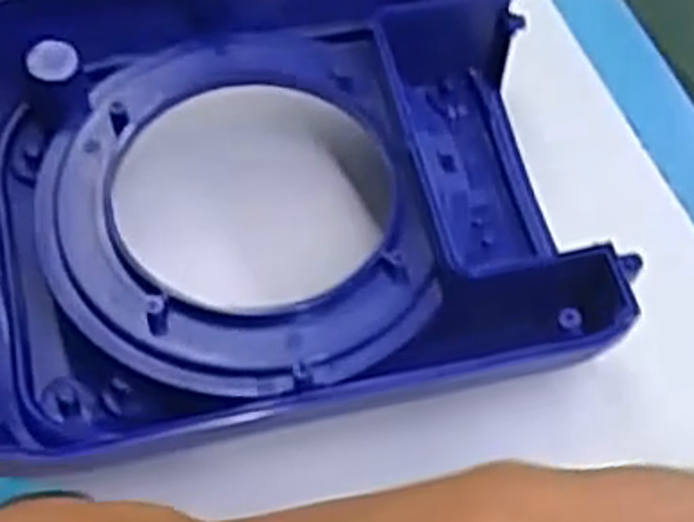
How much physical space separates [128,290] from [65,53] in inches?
3.71

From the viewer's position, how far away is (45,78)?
0.41 m

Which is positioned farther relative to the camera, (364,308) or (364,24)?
(364,24)

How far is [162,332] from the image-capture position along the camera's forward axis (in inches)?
14.60

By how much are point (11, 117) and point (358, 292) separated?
151 millimetres

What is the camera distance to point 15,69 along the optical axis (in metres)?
0.42

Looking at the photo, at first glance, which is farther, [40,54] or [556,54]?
[556,54]

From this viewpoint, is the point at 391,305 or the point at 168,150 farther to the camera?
the point at 168,150

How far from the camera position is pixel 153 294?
0.37 meters

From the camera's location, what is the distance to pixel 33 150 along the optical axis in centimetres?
43.3

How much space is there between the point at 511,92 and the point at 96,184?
0.17 meters

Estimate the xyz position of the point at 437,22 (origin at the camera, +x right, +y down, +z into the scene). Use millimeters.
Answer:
(34, -89, 435)

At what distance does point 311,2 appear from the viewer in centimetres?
44.4

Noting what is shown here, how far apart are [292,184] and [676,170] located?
6.03 inches

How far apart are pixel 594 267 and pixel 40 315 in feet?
0.65

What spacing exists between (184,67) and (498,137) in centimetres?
12.5

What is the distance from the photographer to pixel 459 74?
45.8cm

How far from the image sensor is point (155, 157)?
1.437 ft

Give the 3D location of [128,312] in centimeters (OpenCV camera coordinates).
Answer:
(-6.9, 1.6, 37.1)

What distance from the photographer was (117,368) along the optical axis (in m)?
0.37

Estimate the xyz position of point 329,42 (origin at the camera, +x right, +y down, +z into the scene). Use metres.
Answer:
(-0.006, -0.084, 0.450)
